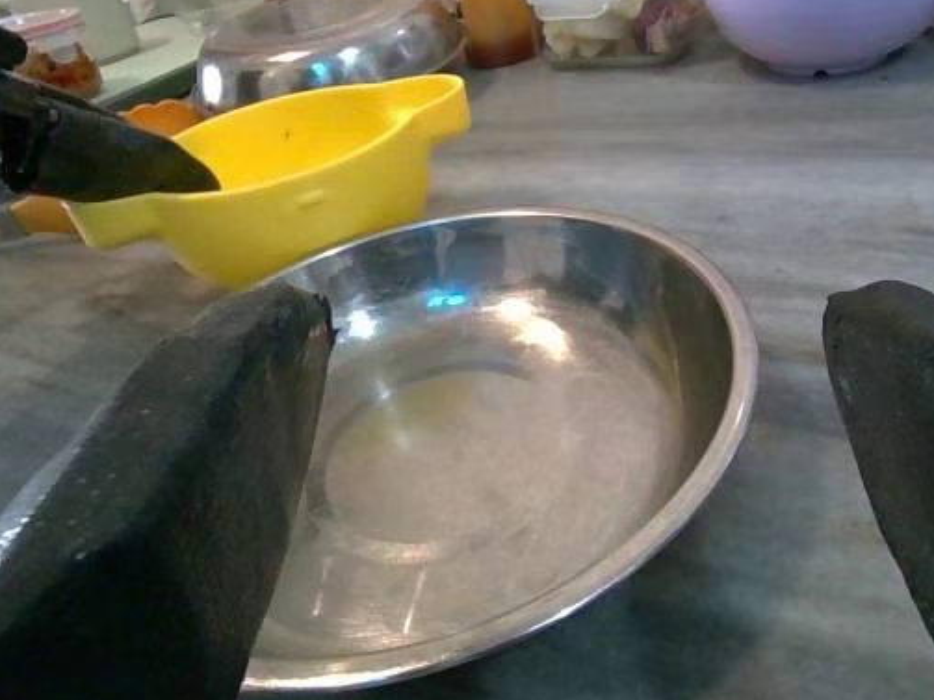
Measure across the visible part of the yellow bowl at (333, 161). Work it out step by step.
True span: about 13.3 cm
Edges: (108, 248), (466, 110)
Span in pixels = sqrt((466 - 108)^2 + (248 - 110)^2) = 384 px
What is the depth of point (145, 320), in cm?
29.6
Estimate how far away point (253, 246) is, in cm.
24.4
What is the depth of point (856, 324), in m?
0.09
